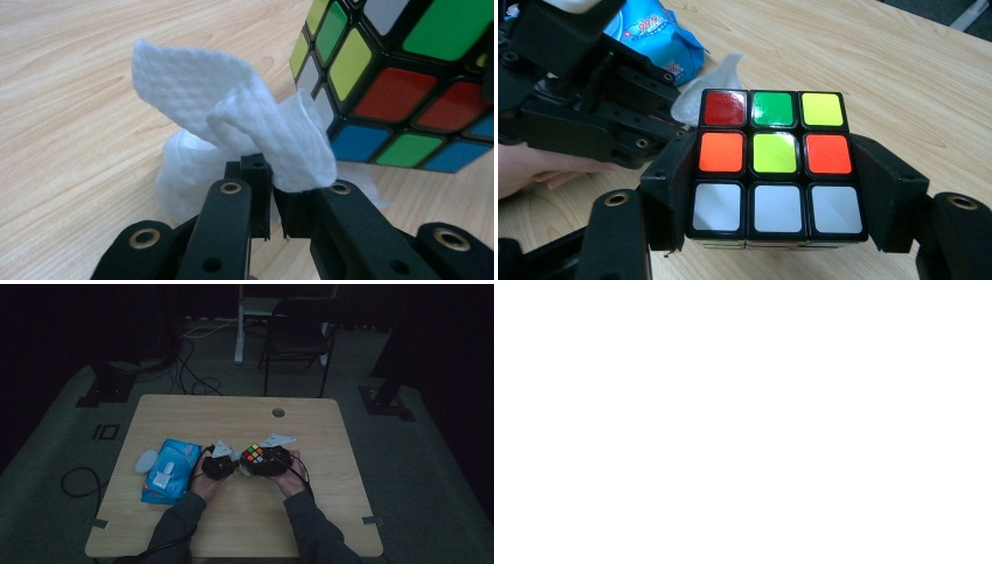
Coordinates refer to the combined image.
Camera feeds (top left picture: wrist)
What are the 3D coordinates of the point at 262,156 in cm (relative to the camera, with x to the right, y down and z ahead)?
(0.5, 0.6, 8.7)

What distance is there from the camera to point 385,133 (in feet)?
0.363

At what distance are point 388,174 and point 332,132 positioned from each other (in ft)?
0.323

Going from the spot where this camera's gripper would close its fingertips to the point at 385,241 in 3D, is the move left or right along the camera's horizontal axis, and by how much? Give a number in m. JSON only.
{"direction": "right", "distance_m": 0.019}

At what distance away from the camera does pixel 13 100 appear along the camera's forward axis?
17.9 centimetres

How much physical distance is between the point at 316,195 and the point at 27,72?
0.781 feet

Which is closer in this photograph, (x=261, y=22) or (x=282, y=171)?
(x=282, y=171)

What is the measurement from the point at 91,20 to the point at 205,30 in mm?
114

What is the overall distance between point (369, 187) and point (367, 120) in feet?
0.243

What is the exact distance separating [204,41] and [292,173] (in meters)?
0.206

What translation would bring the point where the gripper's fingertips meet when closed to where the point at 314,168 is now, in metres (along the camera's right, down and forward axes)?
(0.011, 0.001, -0.037)

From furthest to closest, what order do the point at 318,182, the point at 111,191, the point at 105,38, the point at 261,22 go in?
1. the point at 261,22
2. the point at 105,38
3. the point at 111,191
4. the point at 318,182

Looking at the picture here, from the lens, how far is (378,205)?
0.155 meters

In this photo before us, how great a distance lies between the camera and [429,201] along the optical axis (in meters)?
0.160

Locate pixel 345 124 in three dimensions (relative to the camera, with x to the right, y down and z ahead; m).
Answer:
(0.041, -0.007, 0.106)

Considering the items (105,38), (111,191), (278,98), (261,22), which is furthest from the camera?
(261,22)

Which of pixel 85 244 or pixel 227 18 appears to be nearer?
pixel 85 244

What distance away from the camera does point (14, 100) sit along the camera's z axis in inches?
7.00

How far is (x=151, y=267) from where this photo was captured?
0.049 m

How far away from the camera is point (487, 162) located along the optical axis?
18.5 centimetres

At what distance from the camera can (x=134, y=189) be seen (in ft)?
0.480

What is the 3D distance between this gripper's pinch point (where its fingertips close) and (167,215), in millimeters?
64

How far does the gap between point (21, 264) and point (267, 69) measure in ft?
0.674

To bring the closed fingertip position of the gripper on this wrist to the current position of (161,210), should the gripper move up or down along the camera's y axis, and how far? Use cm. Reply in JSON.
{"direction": "down", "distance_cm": 3.2}

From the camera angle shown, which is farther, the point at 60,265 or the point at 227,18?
the point at 227,18

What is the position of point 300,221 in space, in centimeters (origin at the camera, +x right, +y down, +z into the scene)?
(1.7, 2.6, 8.1)

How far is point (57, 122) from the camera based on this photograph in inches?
6.70
